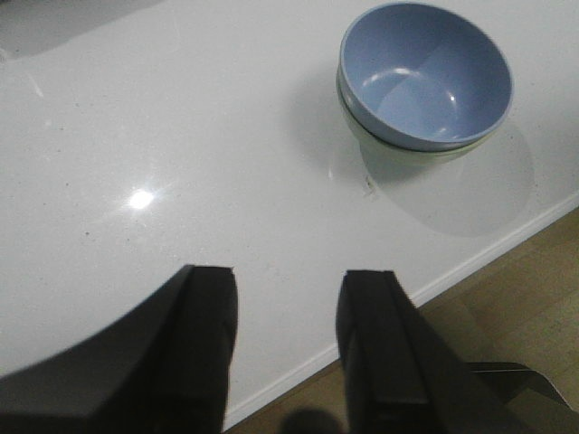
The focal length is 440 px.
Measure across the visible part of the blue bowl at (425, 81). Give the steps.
Actual size ≈ 13.2 cm
Edge pixels: (338, 69), (511, 86)
Size in pixels = √((511 - 338)² + (86 - 69)²) = 174 px
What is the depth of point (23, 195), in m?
0.382
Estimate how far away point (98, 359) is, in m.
0.074
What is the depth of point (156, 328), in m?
0.084
